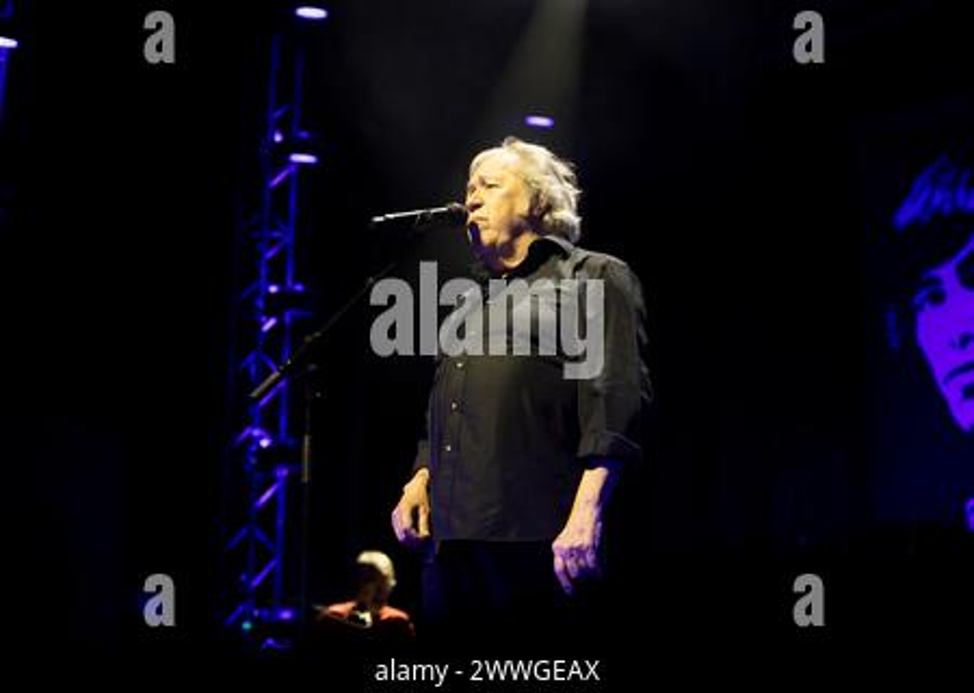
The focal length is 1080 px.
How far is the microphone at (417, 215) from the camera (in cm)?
298.2
